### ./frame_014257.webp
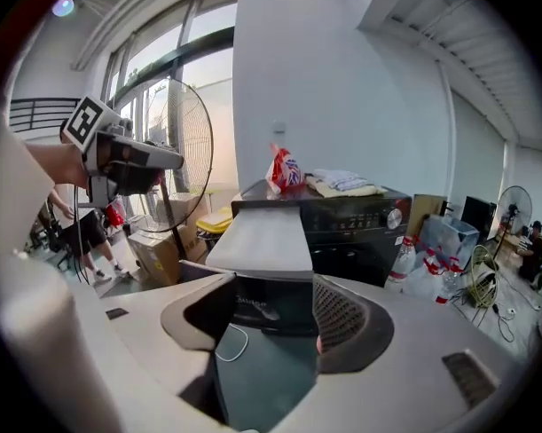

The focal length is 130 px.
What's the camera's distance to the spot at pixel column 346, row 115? about 81.2 cm
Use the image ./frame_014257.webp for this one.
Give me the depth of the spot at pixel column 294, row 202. about 35.7 cm
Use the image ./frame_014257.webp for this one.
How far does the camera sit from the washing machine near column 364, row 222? about 35.0 cm
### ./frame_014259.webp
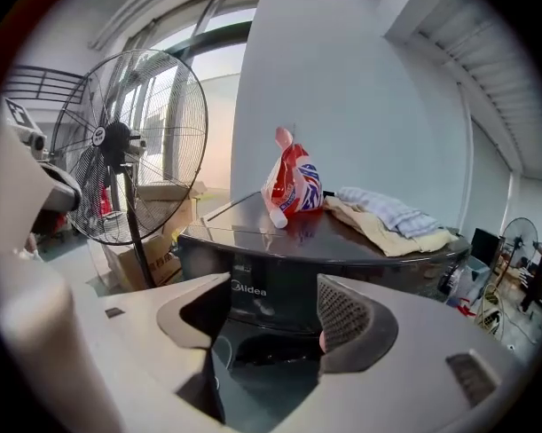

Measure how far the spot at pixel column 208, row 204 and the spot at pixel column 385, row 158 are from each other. about 149.9 cm
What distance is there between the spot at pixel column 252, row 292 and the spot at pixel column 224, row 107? about 152.7 cm
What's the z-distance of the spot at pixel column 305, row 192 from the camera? about 24.8 cm
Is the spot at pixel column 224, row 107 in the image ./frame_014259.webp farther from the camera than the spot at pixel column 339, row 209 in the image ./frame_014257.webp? yes
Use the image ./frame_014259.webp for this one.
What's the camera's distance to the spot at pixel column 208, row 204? about 120.6 cm
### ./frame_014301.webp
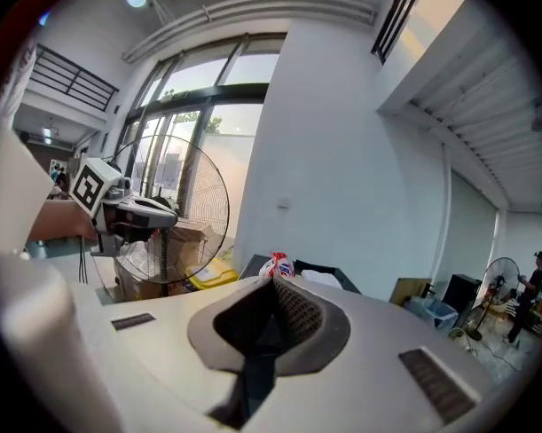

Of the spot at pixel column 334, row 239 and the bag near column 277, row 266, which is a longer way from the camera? the spot at pixel column 334, row 239
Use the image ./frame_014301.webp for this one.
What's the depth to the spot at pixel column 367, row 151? about 99.7 cm
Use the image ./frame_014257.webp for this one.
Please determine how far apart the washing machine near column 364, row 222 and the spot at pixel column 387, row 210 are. about 8.8 cm
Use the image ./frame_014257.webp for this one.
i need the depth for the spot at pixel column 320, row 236 about 37.4 cm
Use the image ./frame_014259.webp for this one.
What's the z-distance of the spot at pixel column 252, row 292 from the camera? about 14.6 cm
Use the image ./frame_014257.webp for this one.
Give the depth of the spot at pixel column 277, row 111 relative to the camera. about 88.4 cm
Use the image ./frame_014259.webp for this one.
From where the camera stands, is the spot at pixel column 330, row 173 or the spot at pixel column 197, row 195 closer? the spot at pixel column 330, row 173
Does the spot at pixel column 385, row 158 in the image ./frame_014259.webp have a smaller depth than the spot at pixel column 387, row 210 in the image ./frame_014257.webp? no
